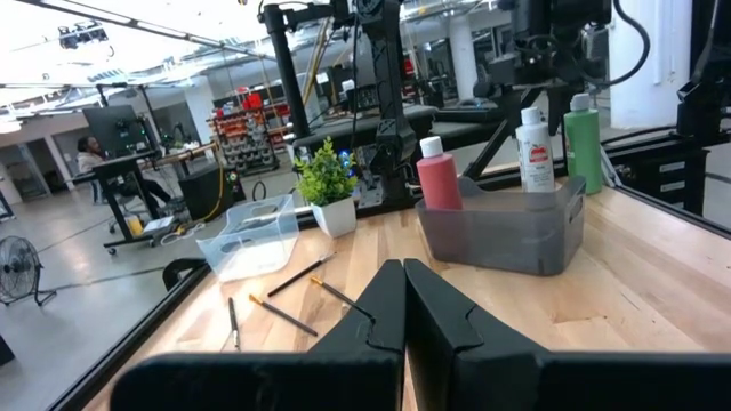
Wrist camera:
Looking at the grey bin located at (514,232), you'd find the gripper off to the left in this shot.
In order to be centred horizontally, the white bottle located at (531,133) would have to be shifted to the left.
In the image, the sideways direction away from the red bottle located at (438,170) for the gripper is left.
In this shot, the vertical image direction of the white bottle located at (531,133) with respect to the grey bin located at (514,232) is up.
